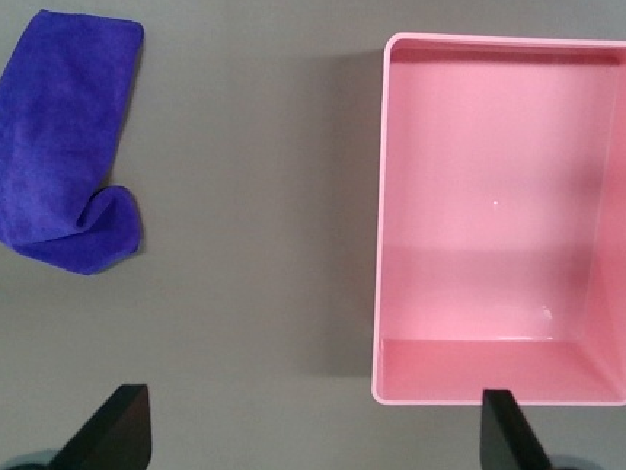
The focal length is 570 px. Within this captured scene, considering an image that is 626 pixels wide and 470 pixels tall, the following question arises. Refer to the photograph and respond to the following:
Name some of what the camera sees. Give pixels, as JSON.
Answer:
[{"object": "empty pink bin", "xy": [382, 221]}]

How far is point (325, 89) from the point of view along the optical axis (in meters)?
0.524

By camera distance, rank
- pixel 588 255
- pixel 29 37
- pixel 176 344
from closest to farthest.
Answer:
pixel 29 37 → pixel 588 255 → pixel 176 344

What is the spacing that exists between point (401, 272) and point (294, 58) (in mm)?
237

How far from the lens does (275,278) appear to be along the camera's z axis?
1.926 ft

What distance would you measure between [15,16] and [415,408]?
0.558 meters

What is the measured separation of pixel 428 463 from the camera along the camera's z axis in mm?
648

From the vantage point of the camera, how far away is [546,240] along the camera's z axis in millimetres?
555

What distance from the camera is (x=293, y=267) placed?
582mm

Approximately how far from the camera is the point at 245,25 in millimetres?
510

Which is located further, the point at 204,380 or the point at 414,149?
the point at 204,380

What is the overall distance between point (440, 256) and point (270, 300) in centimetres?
18.1

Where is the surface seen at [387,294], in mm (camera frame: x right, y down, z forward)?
(78, 61, 586)

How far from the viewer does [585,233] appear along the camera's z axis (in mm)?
550

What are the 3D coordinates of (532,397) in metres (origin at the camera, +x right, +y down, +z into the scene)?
(0.199, 0.148, 0.506)

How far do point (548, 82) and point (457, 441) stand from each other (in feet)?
1.319

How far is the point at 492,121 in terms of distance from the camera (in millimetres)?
521
